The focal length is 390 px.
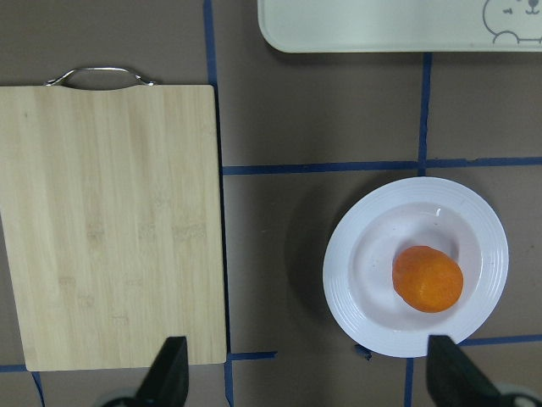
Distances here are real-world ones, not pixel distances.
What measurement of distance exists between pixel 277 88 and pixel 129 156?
179mm

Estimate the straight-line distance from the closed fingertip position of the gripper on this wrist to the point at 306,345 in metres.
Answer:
0.372

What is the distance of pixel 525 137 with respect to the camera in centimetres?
47.2

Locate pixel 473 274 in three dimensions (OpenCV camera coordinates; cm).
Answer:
(24.5, 8.4, 47.9)

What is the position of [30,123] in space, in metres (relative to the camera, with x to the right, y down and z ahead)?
(-0.258, -0.087, 0.417)

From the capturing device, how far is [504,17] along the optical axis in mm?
437

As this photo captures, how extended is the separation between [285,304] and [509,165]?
323 millimetres

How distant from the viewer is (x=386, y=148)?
463mm

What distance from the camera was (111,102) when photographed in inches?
16.44

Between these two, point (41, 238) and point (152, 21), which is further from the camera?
point (41, 238)

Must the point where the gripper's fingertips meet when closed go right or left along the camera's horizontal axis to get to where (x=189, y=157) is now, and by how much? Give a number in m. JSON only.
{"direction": "left", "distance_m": 0.105}

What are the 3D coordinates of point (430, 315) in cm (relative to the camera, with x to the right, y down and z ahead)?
(19.7, 13.9, 49.2)

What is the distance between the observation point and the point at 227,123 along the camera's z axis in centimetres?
44.3

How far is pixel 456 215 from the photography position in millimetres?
459

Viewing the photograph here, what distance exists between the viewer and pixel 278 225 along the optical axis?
473 mm

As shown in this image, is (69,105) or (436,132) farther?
(436,132)

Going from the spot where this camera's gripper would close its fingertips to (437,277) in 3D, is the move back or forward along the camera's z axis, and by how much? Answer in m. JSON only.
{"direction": "forward", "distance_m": 0.263}

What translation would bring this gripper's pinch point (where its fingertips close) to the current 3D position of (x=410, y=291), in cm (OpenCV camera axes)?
(13.9, 3.8, 27.5)

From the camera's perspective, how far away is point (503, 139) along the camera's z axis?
470 millimetres

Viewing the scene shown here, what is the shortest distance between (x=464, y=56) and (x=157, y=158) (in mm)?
364

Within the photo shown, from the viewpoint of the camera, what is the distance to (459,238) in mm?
478

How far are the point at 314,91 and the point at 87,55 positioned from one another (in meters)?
0.248

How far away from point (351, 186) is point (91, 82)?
312 mm

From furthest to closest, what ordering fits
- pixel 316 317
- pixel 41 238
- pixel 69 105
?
pixel 316 317, pixel 41 238, pixel 69 105

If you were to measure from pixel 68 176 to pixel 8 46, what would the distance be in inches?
5.82

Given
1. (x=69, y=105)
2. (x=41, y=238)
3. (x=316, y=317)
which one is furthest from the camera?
(x=316, y=317)
